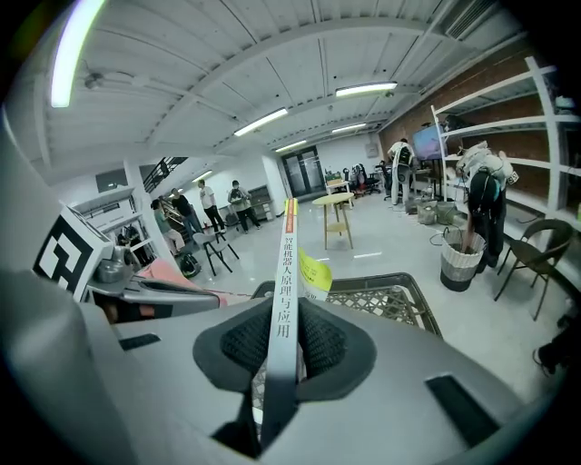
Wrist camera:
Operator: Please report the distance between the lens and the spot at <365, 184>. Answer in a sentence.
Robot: The spot at <365, 184> has a depth from the camera of 4.69 m.
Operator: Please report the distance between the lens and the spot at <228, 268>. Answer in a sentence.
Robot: The spot at <228, 268> has a depth from the camera of 2.12 m.
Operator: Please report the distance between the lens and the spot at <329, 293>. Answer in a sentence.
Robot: The spot at <329, 293> has a depth from the camera of 0.47 m.
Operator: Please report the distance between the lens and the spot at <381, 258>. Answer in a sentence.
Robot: The spot at <381, 258> has a depth from the camera of 1.47 m.
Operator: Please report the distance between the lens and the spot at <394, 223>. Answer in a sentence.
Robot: The spot at <394, 223> has a depth from the camera of 2.12 m.
